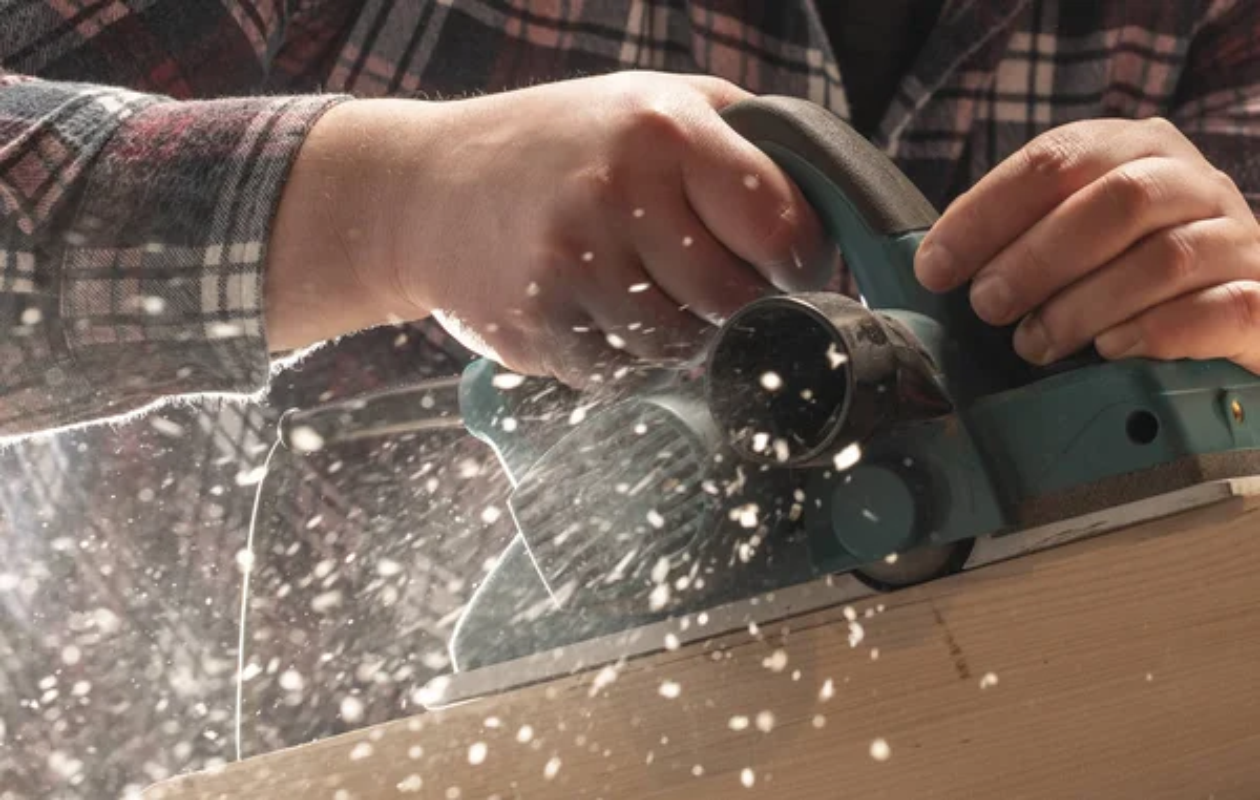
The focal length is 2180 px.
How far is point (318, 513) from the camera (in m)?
0.85
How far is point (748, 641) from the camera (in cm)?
57.4
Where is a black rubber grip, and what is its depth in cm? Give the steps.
Location: (836, 160)
Opposite edges: (742, 101), (931, 223)
Size in pixels = √((931 − 742)² + (223 − 101)²) = 225 px
Physical size ≈ 6.3 cm
Depth = focal length × physical size ÷ size in pixels = 2180 × 6.3 ÷ 225 = 61.0 cm
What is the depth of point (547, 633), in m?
0.63
